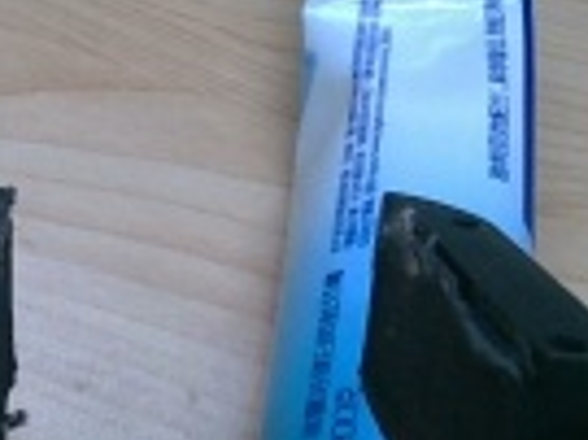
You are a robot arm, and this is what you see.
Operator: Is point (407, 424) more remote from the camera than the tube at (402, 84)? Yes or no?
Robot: No.
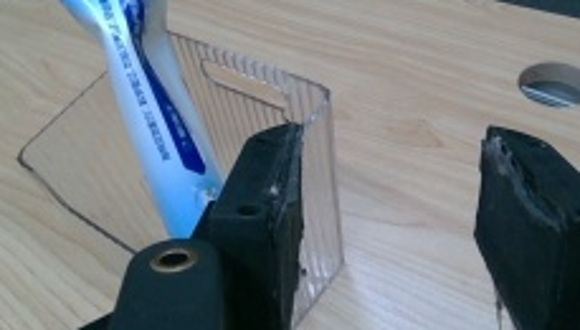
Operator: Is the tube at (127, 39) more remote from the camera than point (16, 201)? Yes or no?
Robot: No.
